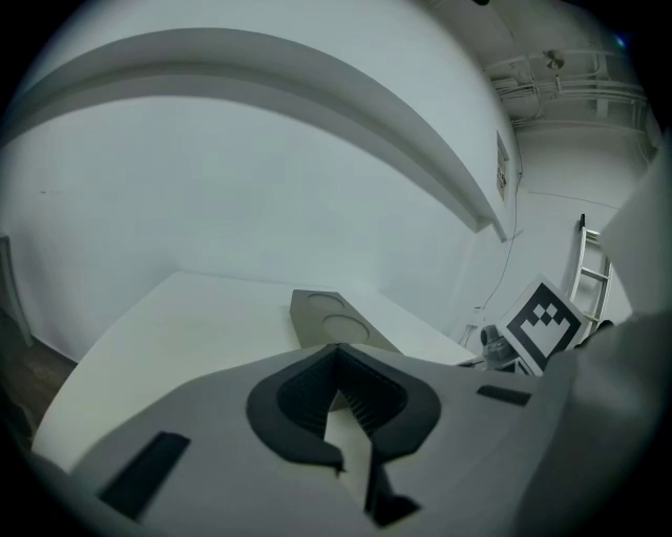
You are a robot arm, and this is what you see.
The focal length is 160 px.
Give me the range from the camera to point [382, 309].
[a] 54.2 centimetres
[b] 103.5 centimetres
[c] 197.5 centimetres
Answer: a
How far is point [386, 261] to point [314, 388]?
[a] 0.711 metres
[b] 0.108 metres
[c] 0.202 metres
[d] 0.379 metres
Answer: a
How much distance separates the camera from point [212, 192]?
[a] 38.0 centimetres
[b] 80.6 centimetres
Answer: a
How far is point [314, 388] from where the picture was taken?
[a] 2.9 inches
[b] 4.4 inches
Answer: a
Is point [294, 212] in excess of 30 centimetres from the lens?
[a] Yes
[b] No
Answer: a
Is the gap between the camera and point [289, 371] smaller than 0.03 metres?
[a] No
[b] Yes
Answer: a
